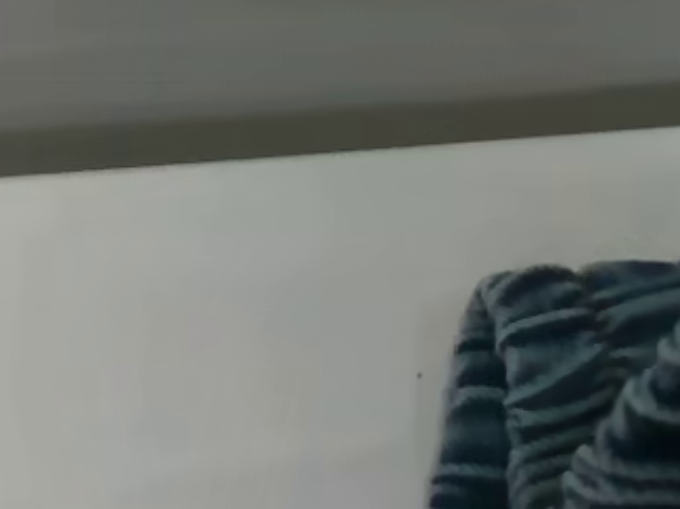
Can you tell how far pixel [141, 375] is from the camera? 22.7 cm
In terms of distance to the camera, which is greater: pixel [507, 271] or pixel [197, 135]? pixel [197, 135]
Would you say pixel [413, 342] or pixel [519, 51] is farther from the camera? pixel [519, 51]
the depth at pixel [553, 208]? 23.9 cm
Say the depth of pixel [394, 311]. 23.0 cm
